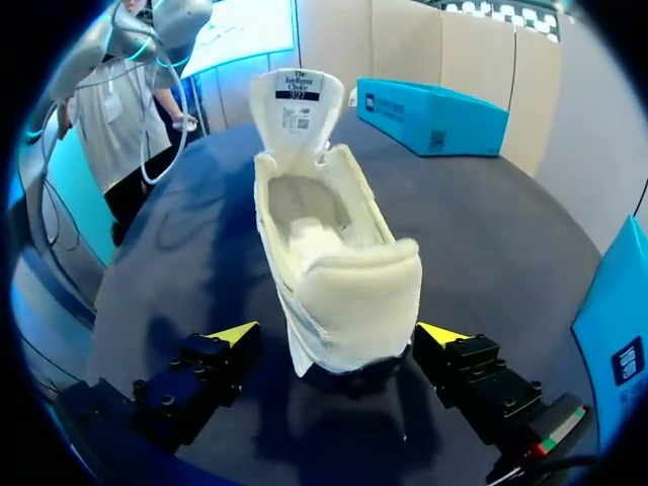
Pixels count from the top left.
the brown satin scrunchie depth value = Not visible
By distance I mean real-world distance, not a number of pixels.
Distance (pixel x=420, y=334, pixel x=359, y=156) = 36.4 cm
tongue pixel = x=294, y=101
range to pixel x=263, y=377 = 14.1 cm
